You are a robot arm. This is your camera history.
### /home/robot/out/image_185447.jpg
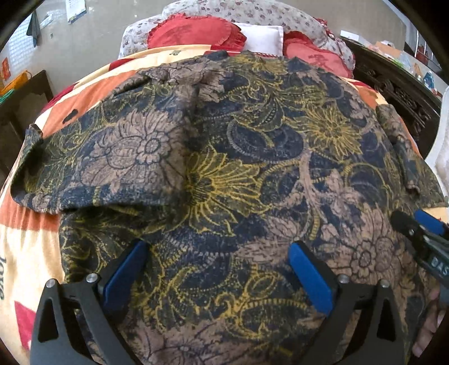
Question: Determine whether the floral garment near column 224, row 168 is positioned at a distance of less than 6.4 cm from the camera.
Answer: no

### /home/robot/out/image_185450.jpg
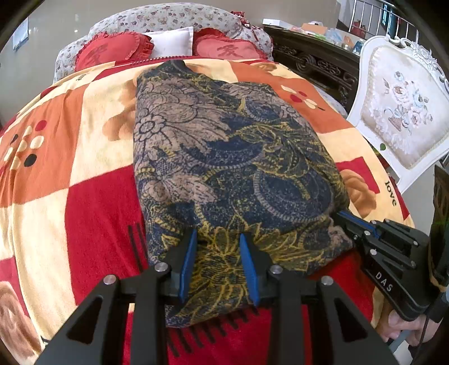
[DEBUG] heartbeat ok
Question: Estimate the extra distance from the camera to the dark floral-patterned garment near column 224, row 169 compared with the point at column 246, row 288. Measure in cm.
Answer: 2.8 cm

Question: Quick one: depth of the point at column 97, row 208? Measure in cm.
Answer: 13.2 cm

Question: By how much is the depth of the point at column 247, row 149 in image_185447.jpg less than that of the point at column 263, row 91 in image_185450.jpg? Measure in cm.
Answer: 6.8 cm

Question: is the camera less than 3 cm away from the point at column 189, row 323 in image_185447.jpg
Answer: no

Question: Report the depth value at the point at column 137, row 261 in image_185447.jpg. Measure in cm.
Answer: 8.9 cm

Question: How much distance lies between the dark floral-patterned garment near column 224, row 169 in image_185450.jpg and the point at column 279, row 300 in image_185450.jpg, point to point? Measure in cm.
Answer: 9.8 cm

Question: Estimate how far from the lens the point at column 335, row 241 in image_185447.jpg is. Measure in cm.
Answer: 9.9 cm

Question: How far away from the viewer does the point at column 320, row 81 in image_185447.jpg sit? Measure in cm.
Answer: 17.4 cm

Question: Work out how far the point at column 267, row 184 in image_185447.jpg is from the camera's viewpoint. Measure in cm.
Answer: 13.0 cm

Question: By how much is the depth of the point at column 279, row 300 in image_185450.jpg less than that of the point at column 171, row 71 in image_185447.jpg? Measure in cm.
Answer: 11.6 cm

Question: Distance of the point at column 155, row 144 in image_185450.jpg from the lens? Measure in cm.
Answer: 12.8 cm

